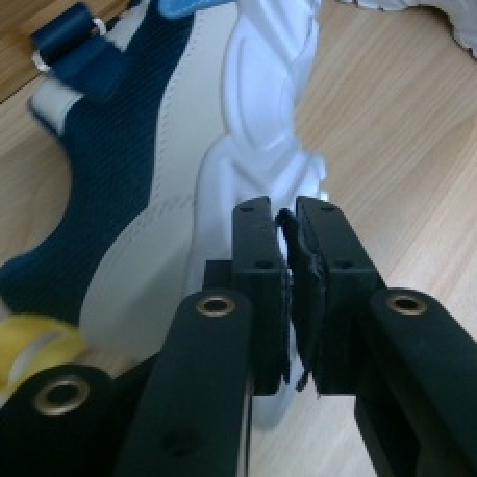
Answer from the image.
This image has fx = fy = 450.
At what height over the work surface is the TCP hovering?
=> ~9.5 cm.
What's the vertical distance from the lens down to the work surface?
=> ~19.4 cm.
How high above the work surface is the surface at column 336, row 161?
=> ~0.0 cm.
